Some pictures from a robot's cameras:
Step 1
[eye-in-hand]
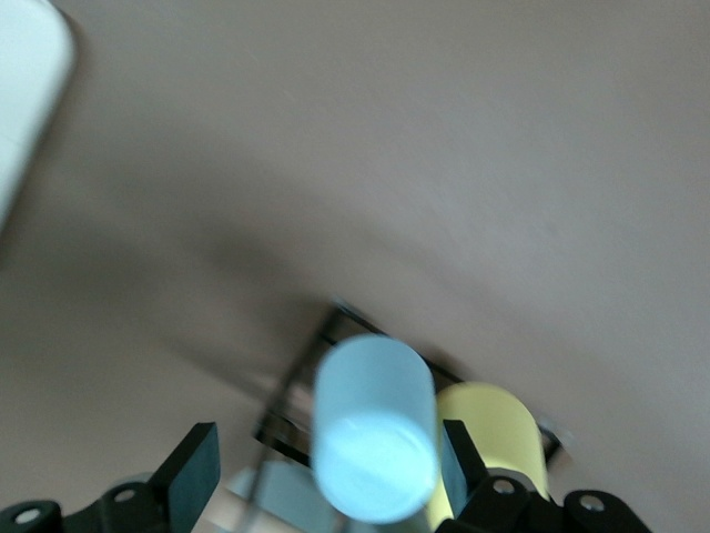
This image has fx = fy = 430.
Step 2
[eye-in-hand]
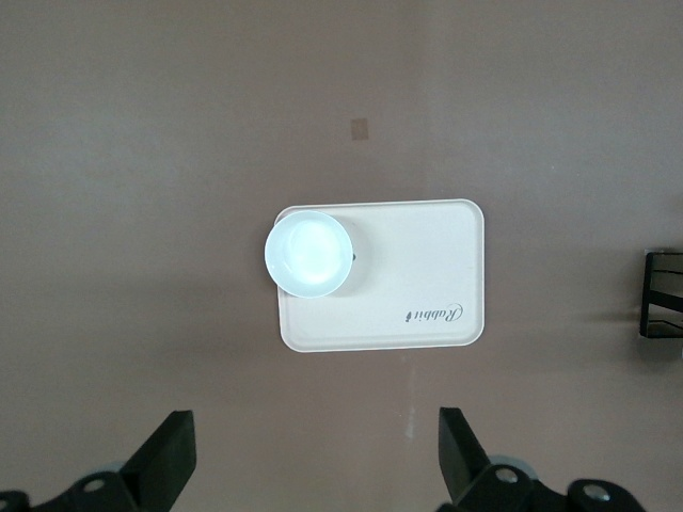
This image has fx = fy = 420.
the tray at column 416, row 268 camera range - 24.2 inches.
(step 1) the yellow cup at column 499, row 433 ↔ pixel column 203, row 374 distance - 9.3 inches.
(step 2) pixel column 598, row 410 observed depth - 25.3 inches.
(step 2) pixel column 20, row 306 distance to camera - 24.5 inches.
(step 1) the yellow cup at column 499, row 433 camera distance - 9.4 inches.
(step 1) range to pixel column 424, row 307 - 13.7 inches.
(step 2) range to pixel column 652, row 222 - 23.9 inches.
